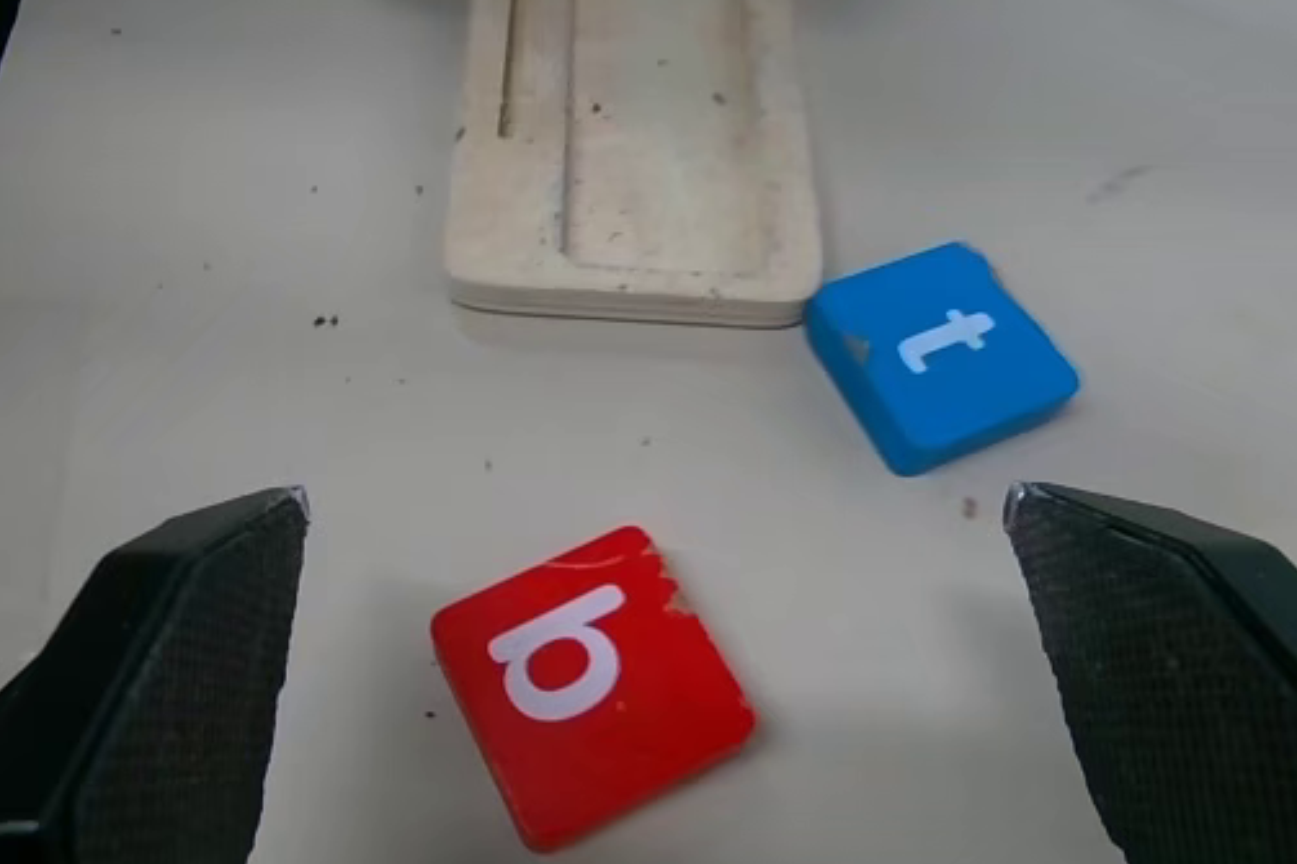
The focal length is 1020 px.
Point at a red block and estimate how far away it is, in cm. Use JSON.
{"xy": [602, 697], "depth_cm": 11.8}
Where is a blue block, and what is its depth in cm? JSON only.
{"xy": [945, 367], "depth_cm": 14.3}
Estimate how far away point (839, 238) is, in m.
0.162
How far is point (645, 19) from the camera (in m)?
0.185
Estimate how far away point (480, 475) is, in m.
0.137
